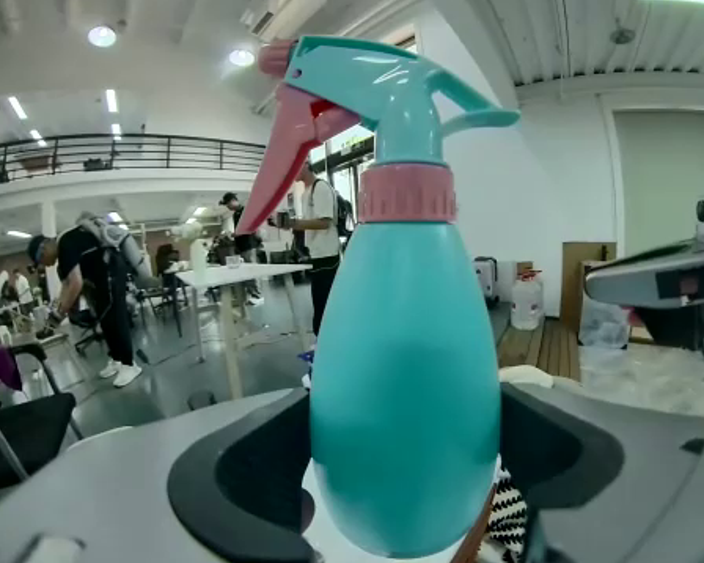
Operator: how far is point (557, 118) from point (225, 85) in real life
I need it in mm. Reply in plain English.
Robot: The Euclidean distance from point (225, 85) to point (557, 118) measures 6873 mm.
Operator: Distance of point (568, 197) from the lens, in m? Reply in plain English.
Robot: The estimated depth of point (568, 197) from the camera is 1.799 m.
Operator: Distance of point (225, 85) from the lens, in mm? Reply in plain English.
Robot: The camera sees point (225, 85) at a depth of 4641 mm.
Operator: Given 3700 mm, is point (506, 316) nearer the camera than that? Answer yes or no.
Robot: Yes
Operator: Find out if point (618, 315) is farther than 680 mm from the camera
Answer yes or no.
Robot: Yes
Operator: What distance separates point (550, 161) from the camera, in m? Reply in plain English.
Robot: The estimated depth of point (550, 161) from the camera is 1.840 m.
